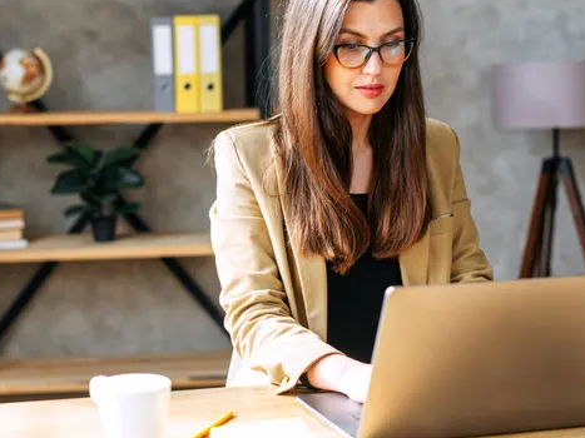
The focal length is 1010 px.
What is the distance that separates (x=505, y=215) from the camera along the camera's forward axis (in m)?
3.82

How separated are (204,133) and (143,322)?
0.73 m

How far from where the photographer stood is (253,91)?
3483 mm

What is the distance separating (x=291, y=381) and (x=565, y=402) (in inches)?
15.9

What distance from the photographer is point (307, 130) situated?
5.83 ft

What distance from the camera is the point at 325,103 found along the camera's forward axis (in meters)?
1.80

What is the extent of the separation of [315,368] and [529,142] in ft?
8.33

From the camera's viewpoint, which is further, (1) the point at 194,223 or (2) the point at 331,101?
(1) the point at 194,223

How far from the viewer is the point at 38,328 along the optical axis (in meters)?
3.63

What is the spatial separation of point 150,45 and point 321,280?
204cm

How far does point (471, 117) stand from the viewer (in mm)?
3773

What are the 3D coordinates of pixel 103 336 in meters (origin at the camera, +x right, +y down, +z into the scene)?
(-0.69, 0.43, 3.66)

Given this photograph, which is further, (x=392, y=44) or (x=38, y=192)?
(x=38, y=192)

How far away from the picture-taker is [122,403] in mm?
1103

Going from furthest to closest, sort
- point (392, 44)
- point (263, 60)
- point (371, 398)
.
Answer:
point (263, 60) → point (392, 44) → point (371, 398)

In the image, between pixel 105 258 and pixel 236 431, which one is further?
pixel 105 258

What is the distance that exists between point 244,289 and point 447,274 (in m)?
0.41

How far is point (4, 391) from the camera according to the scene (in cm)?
315

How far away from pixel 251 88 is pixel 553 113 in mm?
1023

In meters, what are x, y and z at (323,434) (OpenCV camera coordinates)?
(0.04, 0.27, 1.27)

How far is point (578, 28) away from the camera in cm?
379

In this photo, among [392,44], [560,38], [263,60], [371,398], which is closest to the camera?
[371,398]

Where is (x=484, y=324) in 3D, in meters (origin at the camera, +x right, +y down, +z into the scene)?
(0.22, 0.12, 1.16)
